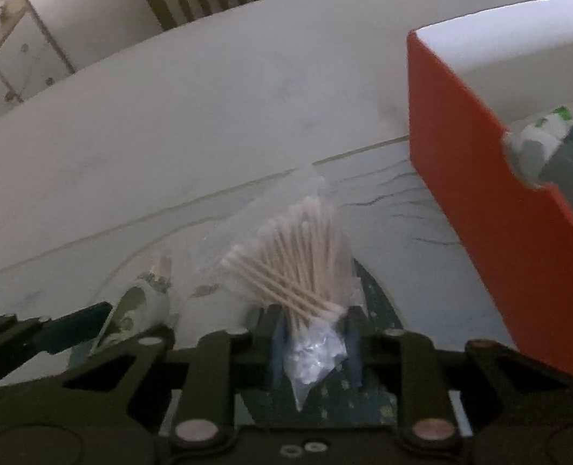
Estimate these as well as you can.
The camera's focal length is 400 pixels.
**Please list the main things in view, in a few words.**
Clear packet of thin sticks, box, tabletop, black gripper

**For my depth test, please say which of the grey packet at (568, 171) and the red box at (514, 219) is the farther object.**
The grey packet.

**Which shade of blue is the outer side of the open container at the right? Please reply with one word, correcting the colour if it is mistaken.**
Red

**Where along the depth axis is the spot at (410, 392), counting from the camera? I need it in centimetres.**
~6.9cm.

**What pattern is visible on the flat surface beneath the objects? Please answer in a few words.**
Wavy, wood-like grain lines

